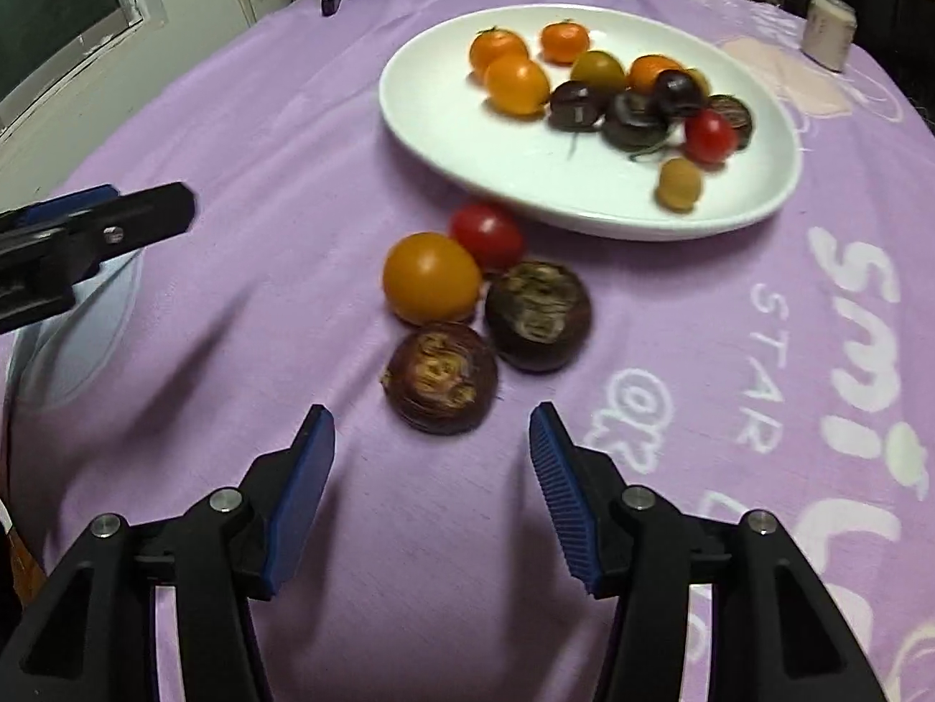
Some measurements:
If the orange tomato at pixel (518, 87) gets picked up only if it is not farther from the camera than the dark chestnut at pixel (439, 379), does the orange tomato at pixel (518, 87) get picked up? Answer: no
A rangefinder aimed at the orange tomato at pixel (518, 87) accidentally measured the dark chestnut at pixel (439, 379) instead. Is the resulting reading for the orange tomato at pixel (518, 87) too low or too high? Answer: too low
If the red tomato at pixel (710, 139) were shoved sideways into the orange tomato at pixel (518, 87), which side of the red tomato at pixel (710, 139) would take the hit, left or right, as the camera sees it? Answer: left
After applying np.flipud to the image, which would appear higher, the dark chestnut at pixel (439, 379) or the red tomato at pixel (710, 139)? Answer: the dark chestnut
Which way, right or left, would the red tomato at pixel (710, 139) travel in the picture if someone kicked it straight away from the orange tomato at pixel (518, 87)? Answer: right
